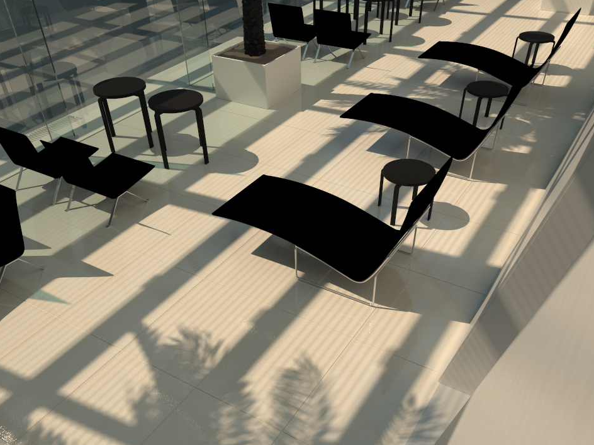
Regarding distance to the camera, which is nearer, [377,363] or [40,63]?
[377,363]

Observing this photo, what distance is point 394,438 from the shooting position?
3775 millimetres

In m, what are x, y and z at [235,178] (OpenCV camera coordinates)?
(-0.78, -0.54, 7.07)

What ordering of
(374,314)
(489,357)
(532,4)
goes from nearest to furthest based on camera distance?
(489,357) < (374,314) < (532,4)

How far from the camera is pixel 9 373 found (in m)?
4.37

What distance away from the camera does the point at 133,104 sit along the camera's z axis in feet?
28.8

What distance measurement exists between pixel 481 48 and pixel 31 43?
22.0ft

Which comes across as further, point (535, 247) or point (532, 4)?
point (532, 4)

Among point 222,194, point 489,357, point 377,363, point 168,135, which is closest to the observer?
point 489,357

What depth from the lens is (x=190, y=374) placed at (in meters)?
4.33

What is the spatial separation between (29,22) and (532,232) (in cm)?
599

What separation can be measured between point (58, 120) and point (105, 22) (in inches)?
63.4

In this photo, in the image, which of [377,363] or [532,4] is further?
[532,4]

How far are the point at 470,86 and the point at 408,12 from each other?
231 inches

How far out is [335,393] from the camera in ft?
13.6

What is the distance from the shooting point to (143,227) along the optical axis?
617 centimetres

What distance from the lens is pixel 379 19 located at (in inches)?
503

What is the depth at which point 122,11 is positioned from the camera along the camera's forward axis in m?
8.23

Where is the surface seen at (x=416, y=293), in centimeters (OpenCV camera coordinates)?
(112, 67, 513)

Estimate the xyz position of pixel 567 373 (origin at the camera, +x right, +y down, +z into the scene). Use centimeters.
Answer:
(31, 17, 61)

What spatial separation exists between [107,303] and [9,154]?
9.15ft

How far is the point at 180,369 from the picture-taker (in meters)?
4.38

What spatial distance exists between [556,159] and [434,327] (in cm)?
369
